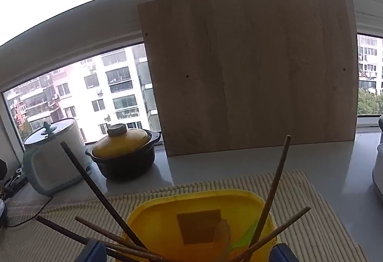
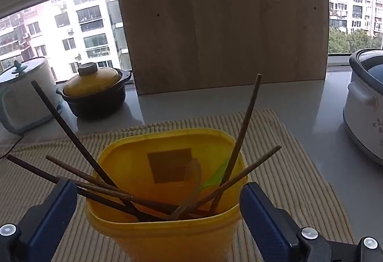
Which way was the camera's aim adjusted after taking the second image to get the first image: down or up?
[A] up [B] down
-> A
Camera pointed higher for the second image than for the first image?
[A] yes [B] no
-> B
